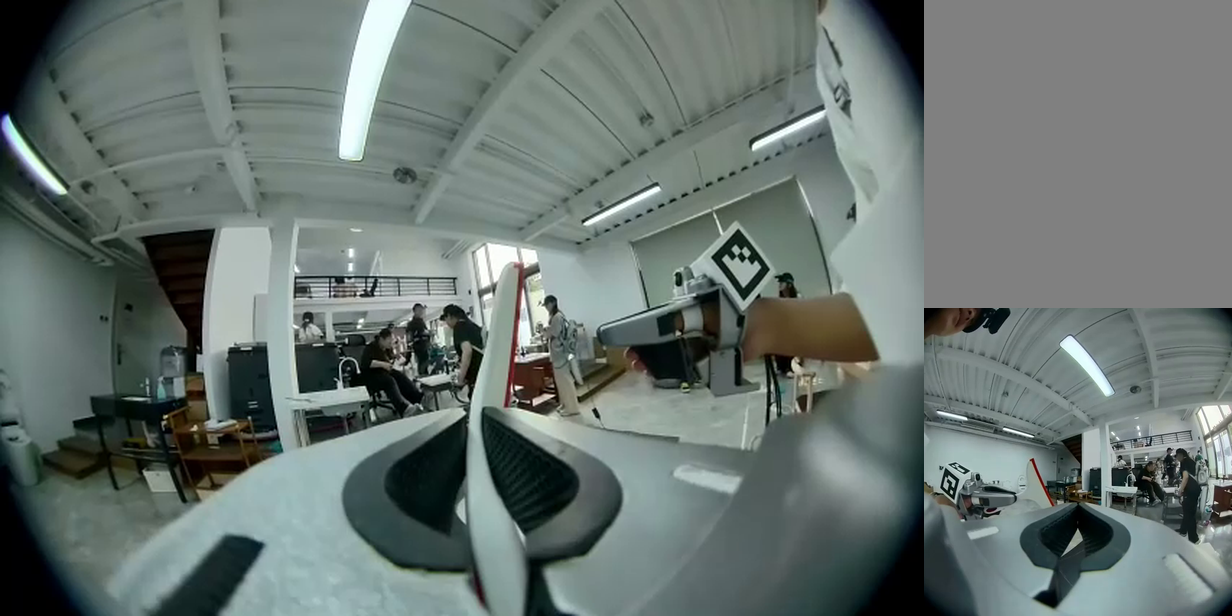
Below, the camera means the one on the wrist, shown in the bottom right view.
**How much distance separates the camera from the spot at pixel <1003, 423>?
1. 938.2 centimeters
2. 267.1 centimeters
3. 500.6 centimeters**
2.

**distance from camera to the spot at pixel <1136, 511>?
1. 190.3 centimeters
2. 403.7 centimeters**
1.

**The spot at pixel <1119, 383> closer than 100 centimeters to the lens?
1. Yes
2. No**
2.

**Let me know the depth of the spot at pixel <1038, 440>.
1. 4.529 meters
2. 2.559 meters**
1.

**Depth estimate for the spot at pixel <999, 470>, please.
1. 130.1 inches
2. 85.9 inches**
1.

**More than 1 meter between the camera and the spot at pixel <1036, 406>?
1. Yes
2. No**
1.

